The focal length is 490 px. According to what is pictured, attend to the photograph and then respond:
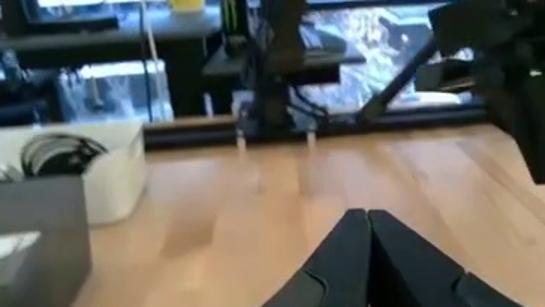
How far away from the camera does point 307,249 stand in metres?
0.458

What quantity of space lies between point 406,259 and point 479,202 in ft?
1.566

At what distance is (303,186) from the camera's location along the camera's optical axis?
1.960 feet

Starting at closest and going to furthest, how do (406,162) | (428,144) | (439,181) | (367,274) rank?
1. (367,274)
2. (439,181)
3. (406,162)
4. (428,144)

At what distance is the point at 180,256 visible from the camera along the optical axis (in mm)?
471

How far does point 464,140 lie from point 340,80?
40.0 centimetres

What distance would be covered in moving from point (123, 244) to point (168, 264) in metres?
0.069

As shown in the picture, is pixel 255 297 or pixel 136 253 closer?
pixel 255 297

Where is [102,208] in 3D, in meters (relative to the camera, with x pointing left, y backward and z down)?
(0.179, -0.539, 0.059)

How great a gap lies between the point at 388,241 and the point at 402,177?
0.528m

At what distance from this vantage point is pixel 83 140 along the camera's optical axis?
56.9cm

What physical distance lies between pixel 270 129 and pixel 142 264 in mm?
347

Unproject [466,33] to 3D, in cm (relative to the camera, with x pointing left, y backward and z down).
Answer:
(-12.6, -30.2, -7.8)

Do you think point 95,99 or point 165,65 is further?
point 95,99

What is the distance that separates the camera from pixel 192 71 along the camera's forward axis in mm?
1051

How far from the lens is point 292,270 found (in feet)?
1.407

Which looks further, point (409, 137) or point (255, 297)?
point (409, 137)

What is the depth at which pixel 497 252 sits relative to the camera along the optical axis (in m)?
0.418

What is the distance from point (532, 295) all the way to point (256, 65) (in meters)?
0.500

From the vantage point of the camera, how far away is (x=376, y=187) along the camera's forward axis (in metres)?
0.573

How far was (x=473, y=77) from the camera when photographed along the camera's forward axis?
330mm

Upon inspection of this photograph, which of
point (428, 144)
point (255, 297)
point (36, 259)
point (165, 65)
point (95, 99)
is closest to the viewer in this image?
point (36, 259)

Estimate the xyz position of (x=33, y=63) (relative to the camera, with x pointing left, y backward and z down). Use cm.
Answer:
(49.2, -105.8, -18.7)
